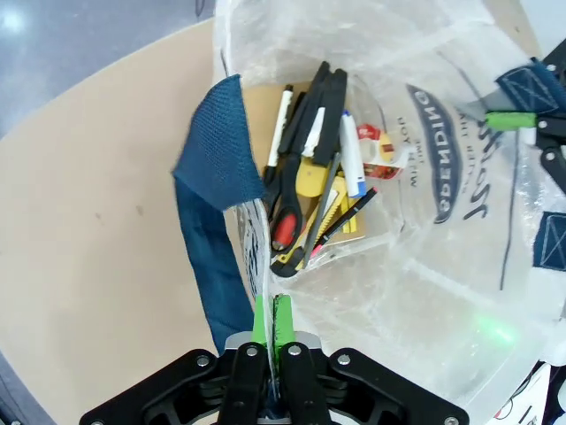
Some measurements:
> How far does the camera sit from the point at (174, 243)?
Approximately 385 mm.
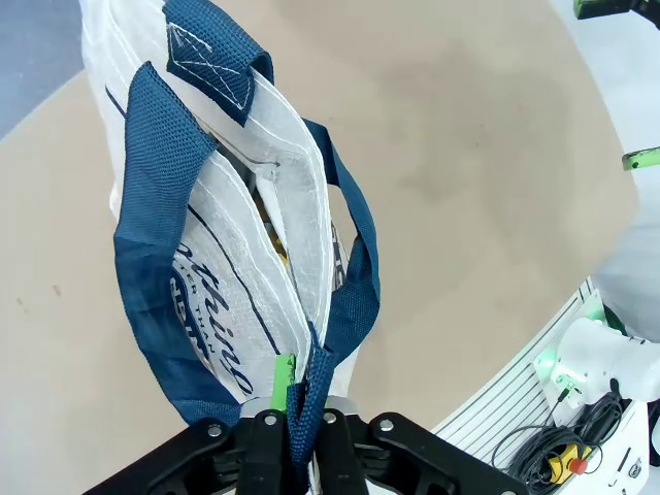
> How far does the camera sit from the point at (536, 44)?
Approximately 395 mm.
